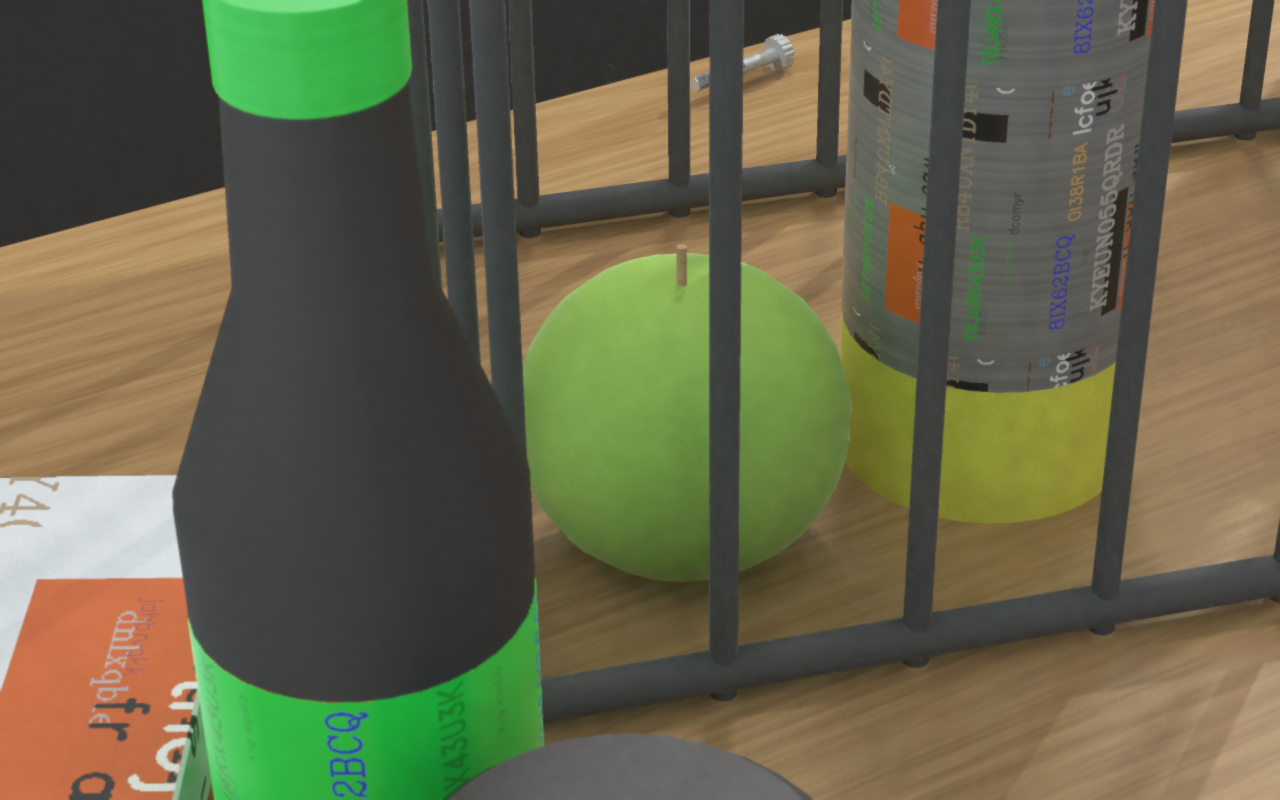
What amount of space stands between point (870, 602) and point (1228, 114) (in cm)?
26.8

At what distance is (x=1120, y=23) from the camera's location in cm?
56.9

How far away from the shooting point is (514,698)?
16.96 inches

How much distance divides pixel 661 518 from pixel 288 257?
215mm

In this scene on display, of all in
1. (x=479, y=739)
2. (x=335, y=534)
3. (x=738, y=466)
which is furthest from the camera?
(x=738, y=466)

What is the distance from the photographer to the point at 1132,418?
0.568 metres

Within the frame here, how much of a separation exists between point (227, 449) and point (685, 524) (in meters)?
0.200

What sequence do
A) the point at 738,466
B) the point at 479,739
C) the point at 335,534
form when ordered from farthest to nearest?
the point at 738,466, the point at 479,739, the point at 335,534

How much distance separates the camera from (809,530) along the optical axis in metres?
0.639

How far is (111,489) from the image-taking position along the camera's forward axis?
0.533 metres

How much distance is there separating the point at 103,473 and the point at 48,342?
0.070m

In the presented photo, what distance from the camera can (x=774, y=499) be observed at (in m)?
0.586

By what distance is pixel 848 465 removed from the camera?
2.171ft

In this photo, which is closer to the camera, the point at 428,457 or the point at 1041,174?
the point at 428,457

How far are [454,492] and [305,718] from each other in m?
0.047

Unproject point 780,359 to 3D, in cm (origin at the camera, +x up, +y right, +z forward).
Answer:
(0.9, 3.3, 58.4)

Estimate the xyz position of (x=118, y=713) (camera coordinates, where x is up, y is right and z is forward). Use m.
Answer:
(-0.059, -0.098, 0.473)

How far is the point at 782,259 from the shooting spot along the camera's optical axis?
75.1cm

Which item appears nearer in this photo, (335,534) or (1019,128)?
(335,534)

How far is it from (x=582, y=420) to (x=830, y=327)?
6.09 inches

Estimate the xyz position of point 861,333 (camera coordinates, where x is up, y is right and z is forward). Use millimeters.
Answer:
(17, 56, 634)

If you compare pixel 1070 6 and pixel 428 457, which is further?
pixel 1070 6

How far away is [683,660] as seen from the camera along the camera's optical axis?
22.80 inches
